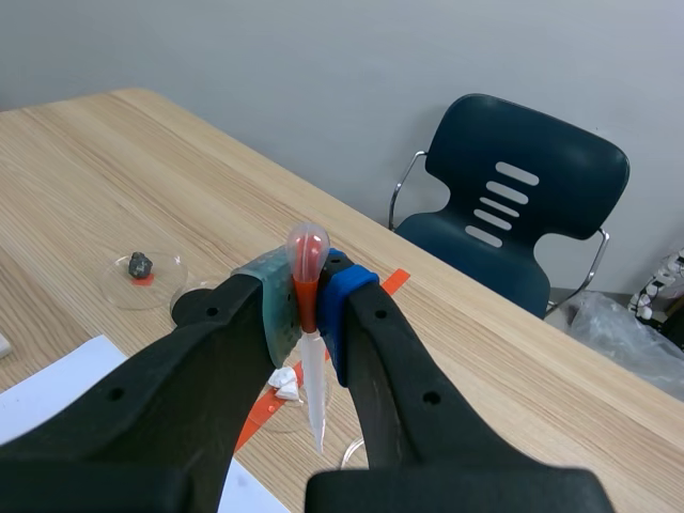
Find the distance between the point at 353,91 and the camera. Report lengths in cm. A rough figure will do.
Around 104 cm.
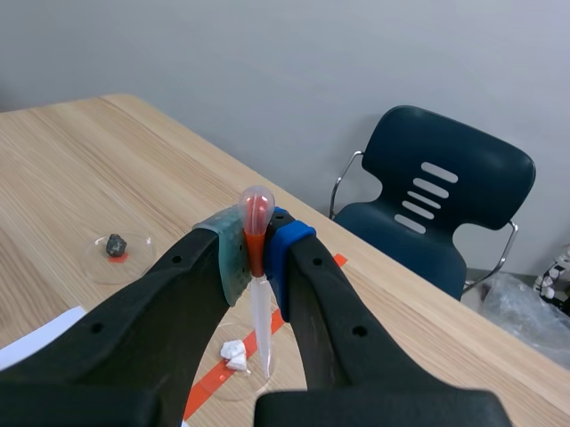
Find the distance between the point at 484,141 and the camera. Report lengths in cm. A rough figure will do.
Around 92 cm.
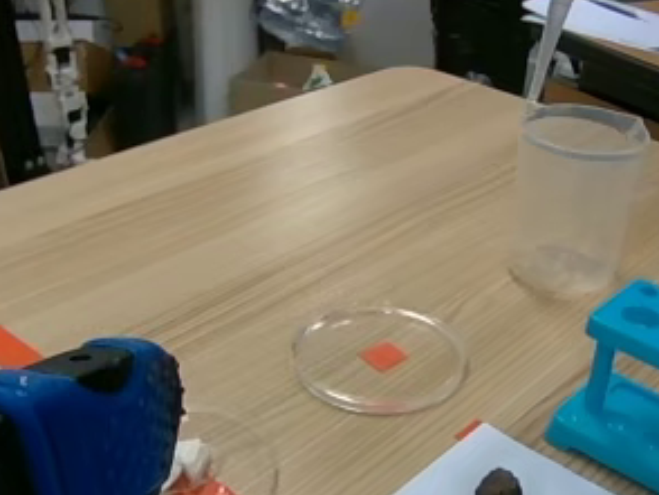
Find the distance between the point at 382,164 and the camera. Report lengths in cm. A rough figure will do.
Around 82 cm.
